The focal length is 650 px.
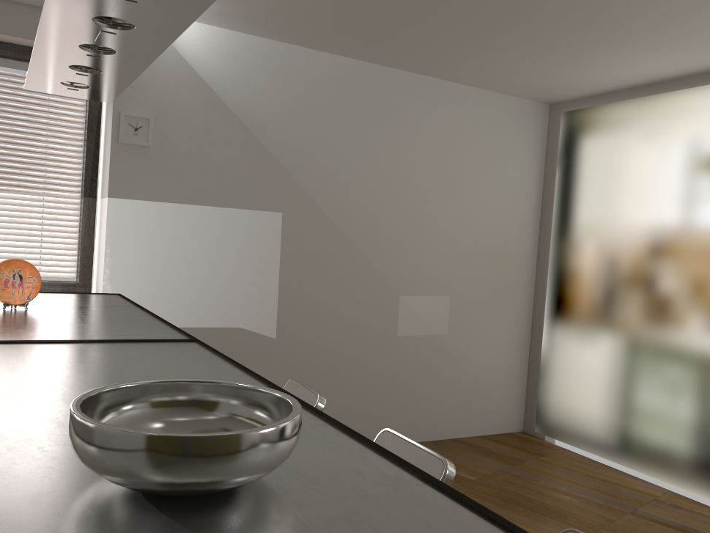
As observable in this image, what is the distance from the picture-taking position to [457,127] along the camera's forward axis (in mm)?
4964

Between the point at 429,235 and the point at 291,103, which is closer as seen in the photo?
the point at 291,103

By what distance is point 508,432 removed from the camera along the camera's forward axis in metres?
5.42

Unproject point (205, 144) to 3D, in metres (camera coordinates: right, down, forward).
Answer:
(-0.93, -0.75, 4.03)

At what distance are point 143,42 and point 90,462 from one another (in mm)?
1357

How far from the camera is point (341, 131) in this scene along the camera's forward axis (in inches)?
177

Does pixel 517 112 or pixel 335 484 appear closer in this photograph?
pixel 335 484

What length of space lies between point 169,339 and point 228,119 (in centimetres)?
234

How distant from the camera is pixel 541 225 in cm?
543

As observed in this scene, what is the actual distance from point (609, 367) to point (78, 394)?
13.9 ft

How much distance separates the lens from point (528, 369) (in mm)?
5479

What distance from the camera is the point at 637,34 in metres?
3.63

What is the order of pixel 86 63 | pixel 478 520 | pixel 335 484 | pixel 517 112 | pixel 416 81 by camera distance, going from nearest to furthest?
1. pixel 478 520
2. pixel 335 484
3. pixel 86 63
4. pixel 416 81
5. pixel 517 112

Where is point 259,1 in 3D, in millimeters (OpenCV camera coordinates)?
(-517, -1440, 3535)

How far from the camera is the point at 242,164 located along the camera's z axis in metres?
4.16

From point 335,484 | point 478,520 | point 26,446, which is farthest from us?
point 26,446

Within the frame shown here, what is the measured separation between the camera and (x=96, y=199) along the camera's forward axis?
400 centimetres

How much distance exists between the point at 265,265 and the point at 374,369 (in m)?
1.15

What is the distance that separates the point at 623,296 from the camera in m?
4.67

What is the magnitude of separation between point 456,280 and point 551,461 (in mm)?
1499

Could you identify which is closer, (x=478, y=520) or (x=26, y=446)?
(x=478, y=520)

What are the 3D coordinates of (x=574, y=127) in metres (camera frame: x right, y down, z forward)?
(1.73, -1.10, 5.14)

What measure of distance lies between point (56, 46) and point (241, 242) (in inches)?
92.1
